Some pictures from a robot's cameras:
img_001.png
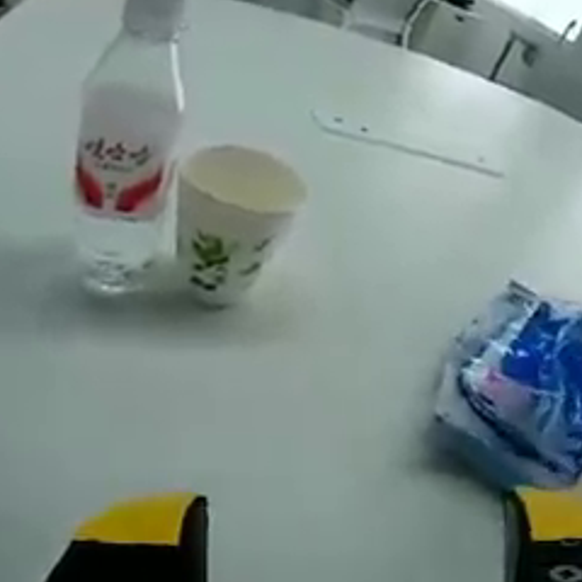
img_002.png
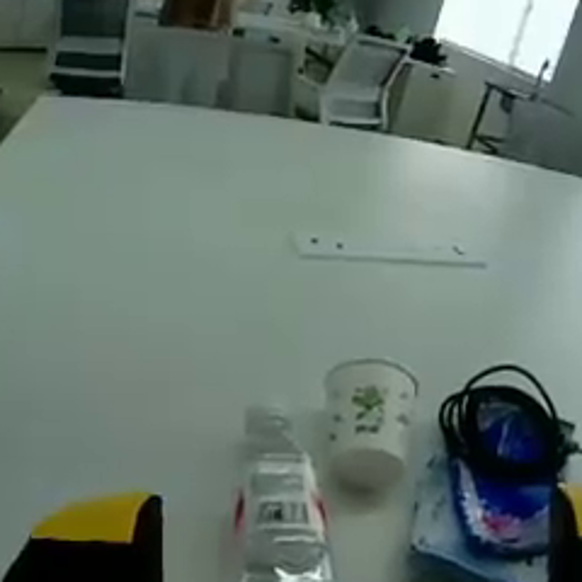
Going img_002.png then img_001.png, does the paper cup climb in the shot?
yes

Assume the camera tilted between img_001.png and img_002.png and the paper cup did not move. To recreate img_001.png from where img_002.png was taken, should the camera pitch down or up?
down

